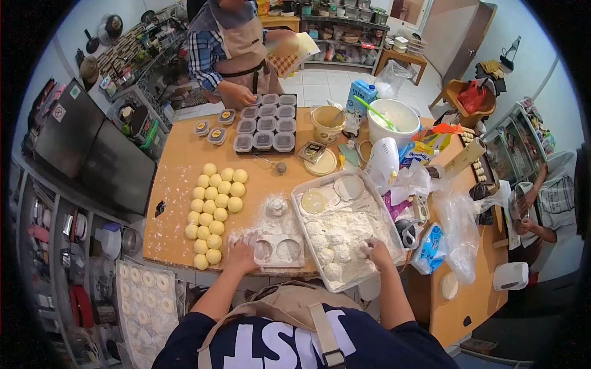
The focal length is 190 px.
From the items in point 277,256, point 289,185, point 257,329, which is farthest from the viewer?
point 289,185

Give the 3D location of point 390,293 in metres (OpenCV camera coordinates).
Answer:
(0.222, 0.251, 0.379)

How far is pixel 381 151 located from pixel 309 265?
17.10 inches

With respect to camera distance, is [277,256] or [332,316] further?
[277,256]

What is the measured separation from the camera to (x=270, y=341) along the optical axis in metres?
0.198

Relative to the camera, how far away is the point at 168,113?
1583 mm

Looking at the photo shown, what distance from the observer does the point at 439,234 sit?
0.556 meters

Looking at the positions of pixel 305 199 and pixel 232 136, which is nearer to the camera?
pixel 305 199

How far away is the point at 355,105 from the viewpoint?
738mm

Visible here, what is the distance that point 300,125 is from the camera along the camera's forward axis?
2.598ft

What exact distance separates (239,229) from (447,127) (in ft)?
2.866

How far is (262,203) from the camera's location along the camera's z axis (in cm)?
66.3

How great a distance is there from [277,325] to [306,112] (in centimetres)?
79.9

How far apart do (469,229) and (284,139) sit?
2.964 ft

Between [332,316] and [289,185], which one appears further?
[289,185]

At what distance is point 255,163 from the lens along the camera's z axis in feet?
2.351

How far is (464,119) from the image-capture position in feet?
4.510

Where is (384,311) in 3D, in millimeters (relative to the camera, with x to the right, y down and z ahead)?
(210, 297, 367)

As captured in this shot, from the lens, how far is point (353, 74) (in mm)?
2010

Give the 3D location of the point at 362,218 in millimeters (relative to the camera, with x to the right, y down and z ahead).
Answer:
(217, 93, 634)

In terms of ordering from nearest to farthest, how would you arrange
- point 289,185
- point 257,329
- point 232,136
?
point 257,329, point 289,185, point 232,136

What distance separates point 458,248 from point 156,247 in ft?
3.910

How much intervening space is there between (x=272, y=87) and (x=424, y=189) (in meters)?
0.948
